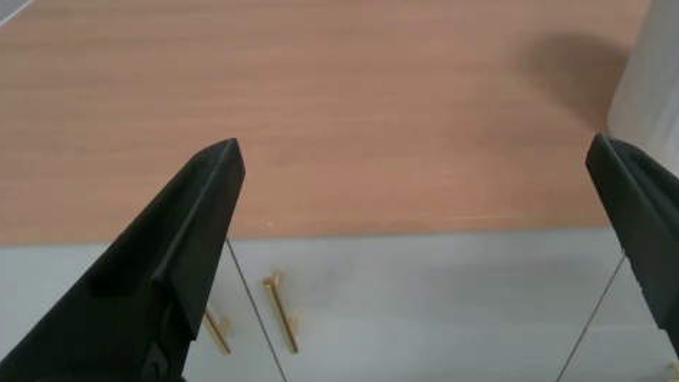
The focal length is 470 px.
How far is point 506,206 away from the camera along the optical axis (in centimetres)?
39.5

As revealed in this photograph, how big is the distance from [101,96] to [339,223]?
0.356 meters

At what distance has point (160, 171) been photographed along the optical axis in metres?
0.468

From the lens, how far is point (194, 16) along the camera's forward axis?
69.8 cm

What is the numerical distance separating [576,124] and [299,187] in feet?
0.947

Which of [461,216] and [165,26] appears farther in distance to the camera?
[165,26]

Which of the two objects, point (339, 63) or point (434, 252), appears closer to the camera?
point (434, 252)

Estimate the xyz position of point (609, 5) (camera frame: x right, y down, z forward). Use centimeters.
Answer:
(39.3, -27.1, 63.1)

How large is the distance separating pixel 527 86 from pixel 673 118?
16.5 cm

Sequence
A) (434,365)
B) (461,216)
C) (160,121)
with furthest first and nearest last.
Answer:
(434,365)
(160,121)
(461,216)

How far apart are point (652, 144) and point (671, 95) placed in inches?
1.98

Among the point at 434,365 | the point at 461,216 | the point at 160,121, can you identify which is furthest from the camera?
the point at 434,365

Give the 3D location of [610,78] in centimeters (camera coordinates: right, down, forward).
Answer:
(31.4, -13.1, 50.5)

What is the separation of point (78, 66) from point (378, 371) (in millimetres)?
571

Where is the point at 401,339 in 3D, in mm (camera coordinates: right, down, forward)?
(79, 188, 596)

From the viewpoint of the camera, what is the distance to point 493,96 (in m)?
0.502

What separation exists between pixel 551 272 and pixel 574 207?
89 mm

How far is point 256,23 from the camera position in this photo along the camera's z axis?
66.4 centimetres

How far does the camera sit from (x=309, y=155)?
0.463 meters

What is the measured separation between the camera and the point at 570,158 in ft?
1.394

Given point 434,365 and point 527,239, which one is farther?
point 434,365

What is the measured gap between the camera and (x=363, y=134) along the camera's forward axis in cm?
47.8

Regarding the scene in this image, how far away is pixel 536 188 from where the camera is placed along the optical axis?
0.405 metres
